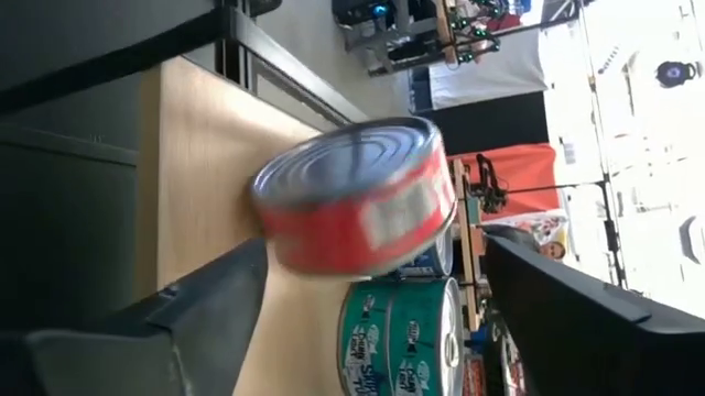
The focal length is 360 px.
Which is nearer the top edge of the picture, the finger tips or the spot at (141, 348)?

The finger tips.

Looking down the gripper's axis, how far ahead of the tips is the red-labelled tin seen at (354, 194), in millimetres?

25 millimetres.

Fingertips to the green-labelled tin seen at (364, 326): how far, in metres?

0.137 metres.

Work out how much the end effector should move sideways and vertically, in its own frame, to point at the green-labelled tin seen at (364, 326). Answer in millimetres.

2 millimetres left, then 103 millimetres down.

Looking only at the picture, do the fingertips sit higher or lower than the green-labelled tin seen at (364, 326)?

Higher.

